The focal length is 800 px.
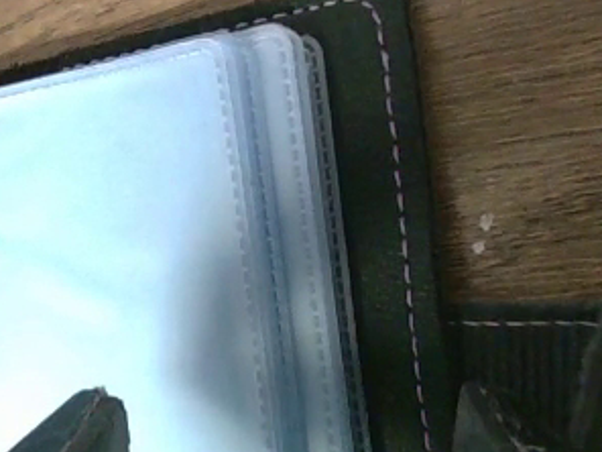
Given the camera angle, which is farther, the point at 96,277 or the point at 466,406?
the point at 96,277

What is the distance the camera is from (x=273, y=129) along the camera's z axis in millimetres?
101

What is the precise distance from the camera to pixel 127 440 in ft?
0.331

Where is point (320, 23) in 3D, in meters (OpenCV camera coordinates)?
(0.003, -0.027, 0.105)

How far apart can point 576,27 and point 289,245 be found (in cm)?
4.3

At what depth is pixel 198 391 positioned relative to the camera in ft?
0.353

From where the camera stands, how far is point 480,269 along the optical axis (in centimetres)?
10.0

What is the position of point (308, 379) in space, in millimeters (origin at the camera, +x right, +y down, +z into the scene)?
(1, 19, 102)

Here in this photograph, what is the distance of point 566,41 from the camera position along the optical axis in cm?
9.1

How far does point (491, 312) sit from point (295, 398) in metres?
0.027

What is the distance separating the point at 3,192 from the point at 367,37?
0.201ft

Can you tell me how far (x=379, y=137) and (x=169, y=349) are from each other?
0.132ft

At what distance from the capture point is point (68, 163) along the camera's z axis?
0.115 metres

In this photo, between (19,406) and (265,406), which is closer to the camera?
(265,406)

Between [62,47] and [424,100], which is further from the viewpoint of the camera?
[62,47]

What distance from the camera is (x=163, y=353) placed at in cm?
11.0

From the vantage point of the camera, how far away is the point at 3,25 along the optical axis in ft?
0.449

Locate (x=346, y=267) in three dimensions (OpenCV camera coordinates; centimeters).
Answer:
(0.6, 0.5, 10.3)

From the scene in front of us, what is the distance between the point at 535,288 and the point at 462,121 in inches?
0.86

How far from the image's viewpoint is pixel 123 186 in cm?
11.1

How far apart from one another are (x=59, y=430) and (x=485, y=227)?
0.178 feet
